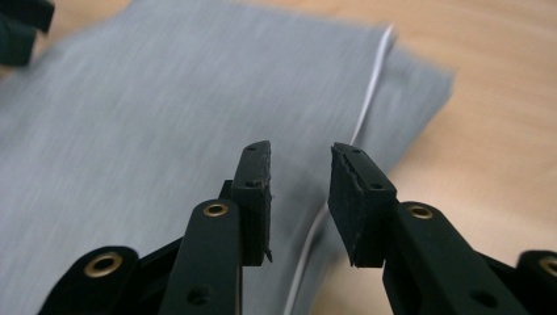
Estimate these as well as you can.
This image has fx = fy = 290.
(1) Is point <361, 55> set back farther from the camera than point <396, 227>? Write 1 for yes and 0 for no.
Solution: 1
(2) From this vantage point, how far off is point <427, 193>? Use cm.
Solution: About 15.2cm.
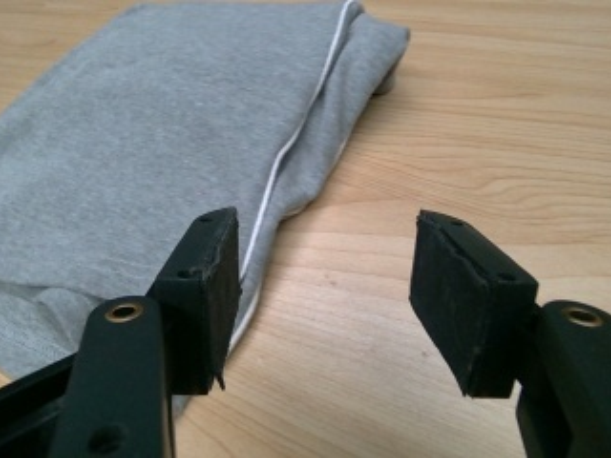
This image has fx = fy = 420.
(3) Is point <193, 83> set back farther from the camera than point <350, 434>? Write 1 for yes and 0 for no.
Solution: 1
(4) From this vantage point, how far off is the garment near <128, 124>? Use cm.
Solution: About 23.0cm.
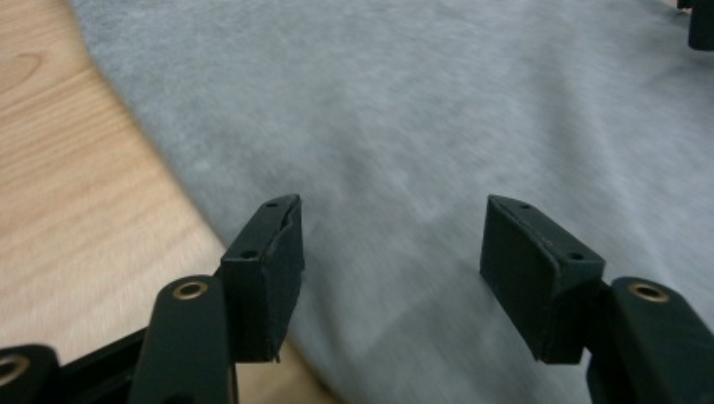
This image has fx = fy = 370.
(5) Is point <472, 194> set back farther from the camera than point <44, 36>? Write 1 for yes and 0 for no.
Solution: 0
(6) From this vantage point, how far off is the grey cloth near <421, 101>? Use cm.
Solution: About 13.7cm.
